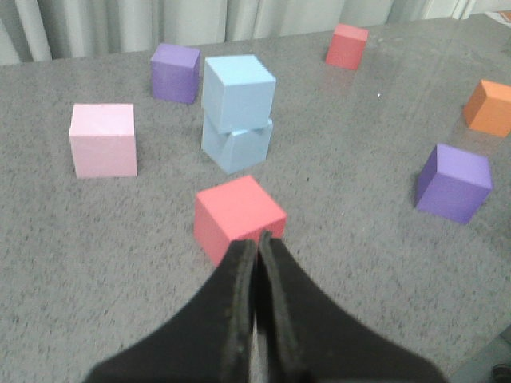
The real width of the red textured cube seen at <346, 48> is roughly 6.0 centimeters.
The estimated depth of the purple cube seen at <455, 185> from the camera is 43.7 centimeters.
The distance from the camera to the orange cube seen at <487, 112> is 62.0 centimeters.
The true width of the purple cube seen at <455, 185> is 7.8 centimeters.
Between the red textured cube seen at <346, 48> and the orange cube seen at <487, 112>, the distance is 26.1 centimeters.
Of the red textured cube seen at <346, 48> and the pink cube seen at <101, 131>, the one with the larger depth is the red textured cube.
